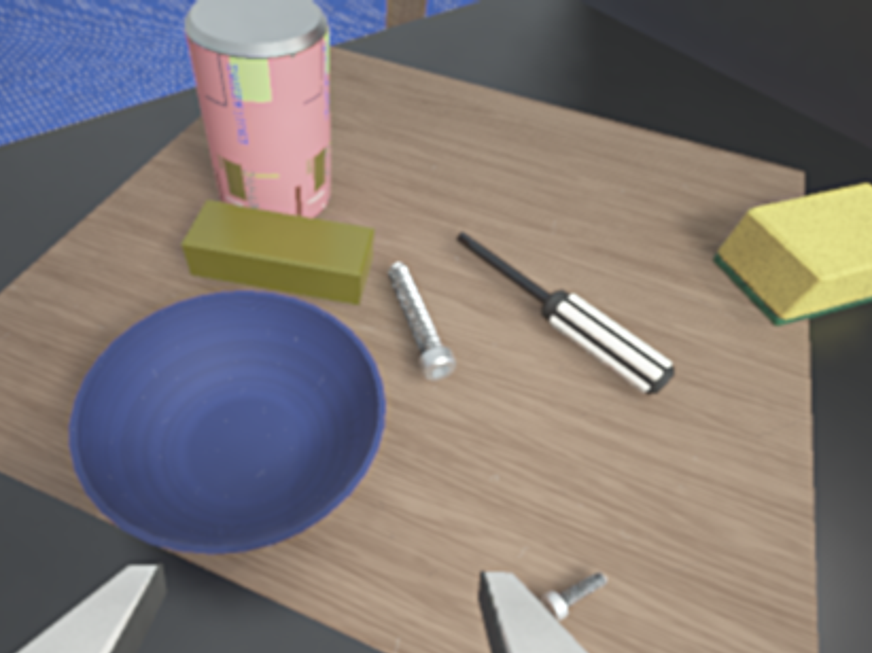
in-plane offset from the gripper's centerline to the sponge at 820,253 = Right: 26.3 centimeters, up: 4.3 centimeters
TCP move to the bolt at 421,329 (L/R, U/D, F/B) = Right: 3.8 centimeters, up: 0.7 centimeters, forward: 19.1 centimeters
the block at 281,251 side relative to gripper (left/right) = Left
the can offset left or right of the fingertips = Left: 4.5 centimeters
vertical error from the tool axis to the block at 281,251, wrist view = Up: 4.5 centimeters
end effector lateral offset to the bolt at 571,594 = Right: 9.5 centimeters
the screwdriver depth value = 29.9 centimeters
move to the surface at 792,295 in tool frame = Right: 25.4 centimeters, up: 2.0 centimeters, forward: 21.8 centimeters
